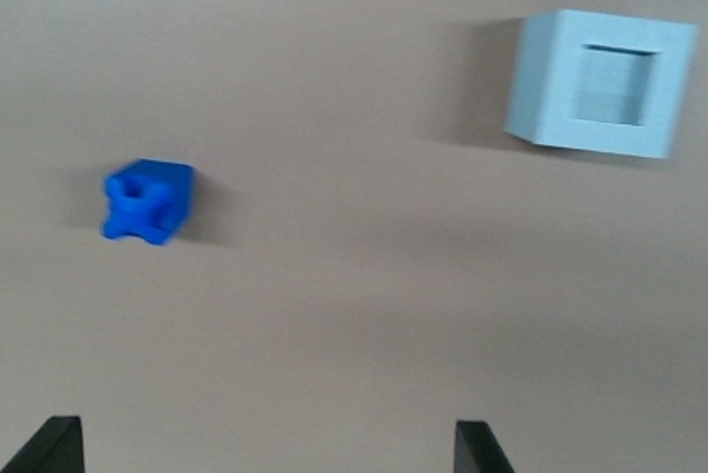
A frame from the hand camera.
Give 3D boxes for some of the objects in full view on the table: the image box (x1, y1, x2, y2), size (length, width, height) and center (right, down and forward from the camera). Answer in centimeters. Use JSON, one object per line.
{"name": "blue plastic block", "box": [101, 159, 195, 246], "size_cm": [5.1, 4.8, 9.0], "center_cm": [-15.0, -3.1, 46.7]}
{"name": "blue plastic block", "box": [507, 10, 697, 157], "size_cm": [9.7, 8.9, 8.2], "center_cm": [17.2, -11.2, 46.6]}

